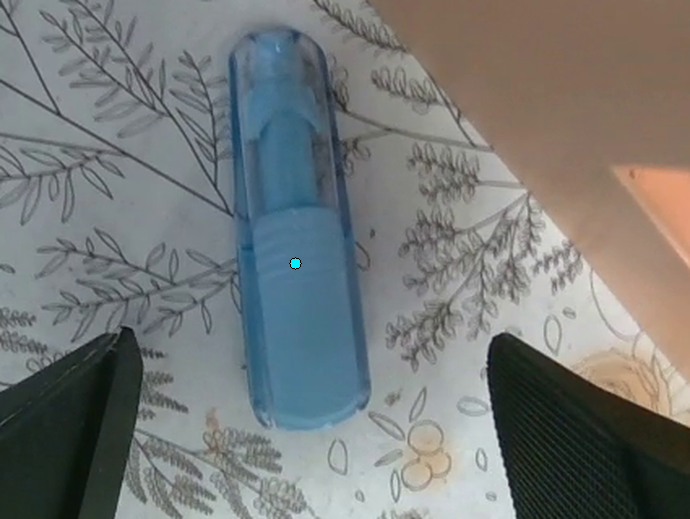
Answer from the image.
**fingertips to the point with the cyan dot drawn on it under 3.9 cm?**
Yes

